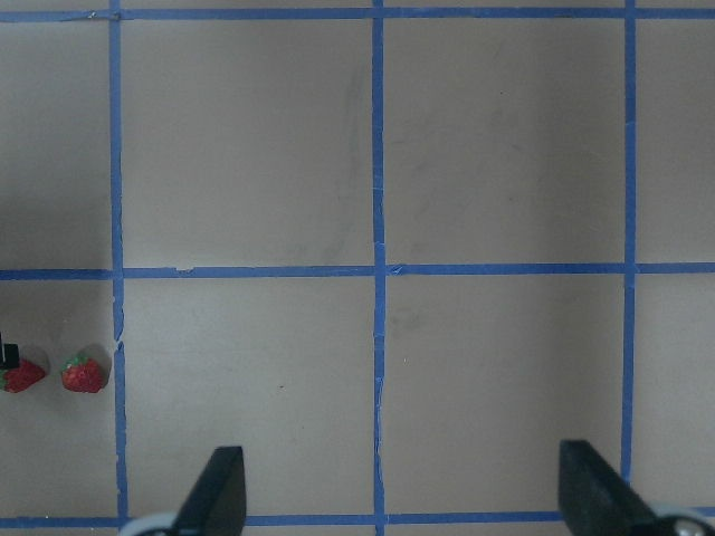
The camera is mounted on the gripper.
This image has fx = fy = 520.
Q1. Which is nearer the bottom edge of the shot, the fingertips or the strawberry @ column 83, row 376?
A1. The fingertips

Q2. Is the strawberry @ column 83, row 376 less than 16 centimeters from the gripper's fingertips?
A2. No

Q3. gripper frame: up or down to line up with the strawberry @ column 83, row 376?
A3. Down

